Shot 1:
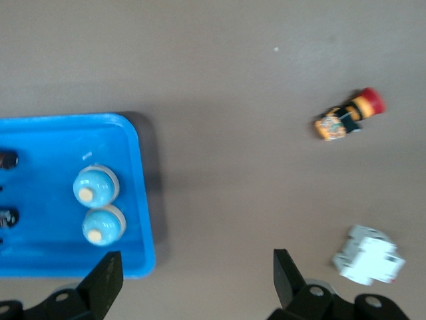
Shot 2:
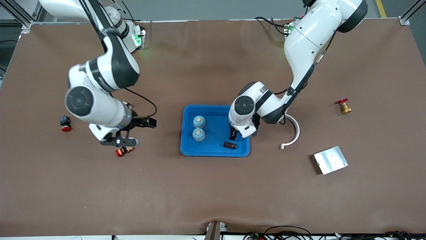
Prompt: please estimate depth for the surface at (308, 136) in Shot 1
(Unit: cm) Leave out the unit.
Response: 36.1

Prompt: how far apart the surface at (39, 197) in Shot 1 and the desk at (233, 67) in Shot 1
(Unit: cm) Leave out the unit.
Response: 37.1

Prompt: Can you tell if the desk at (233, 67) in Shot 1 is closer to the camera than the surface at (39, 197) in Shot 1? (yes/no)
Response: yes

